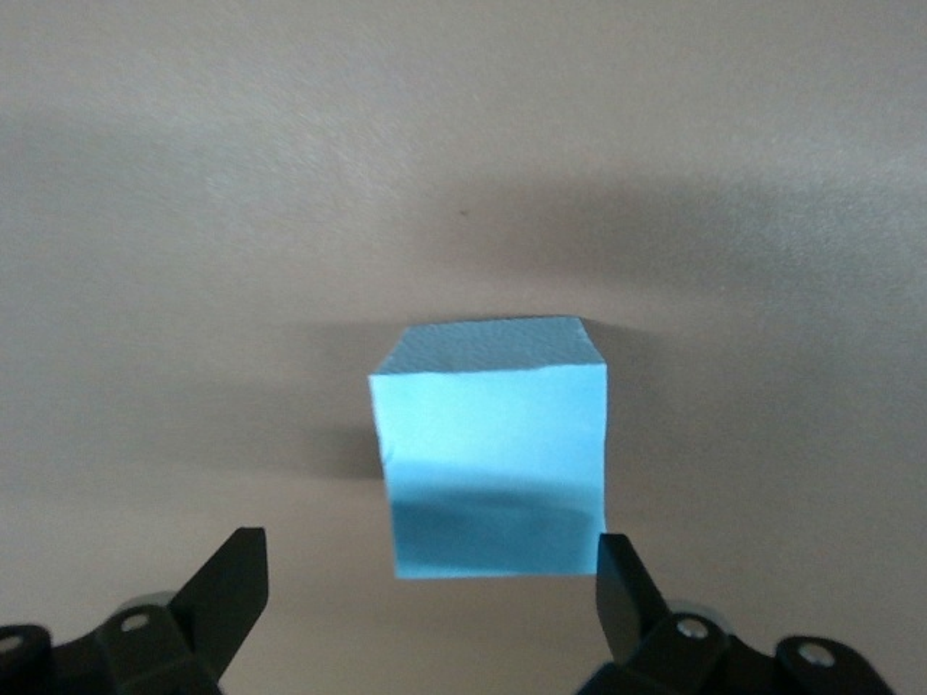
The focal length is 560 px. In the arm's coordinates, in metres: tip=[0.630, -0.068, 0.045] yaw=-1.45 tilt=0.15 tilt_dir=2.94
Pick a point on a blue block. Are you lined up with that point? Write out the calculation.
Blue block: at (493, 451)
Spot straight below the gripper: (445, 493)
Offset right in the image: about 0.018 m
Offset up in the image: about 0.042 m
Image right, in the arm's axes = (cos(yaw), sin(yaw)) = (cos(-1.45), sin(-1.45)) = (0.121, -0.993)
Image up, in the arm's axes = (-sin(yaw), cos(yaw)) = (0.993, 0.121)
Move = offset right * image right + offset up * image up = 0.018 * (0.121, -0.993) + 0.042 * (0.993, 0.121) = (0.044, -0.013) m
Target = tip + move = (0.630, -0.068) + (0.044, -0.013) = (0.674, -0.081) m
Length of the move = sqrt(0.044^2 + (-0.013)^2) = 0.046 m
Lined up (within 0.02 m)? 0.046 >= 0.02, so no
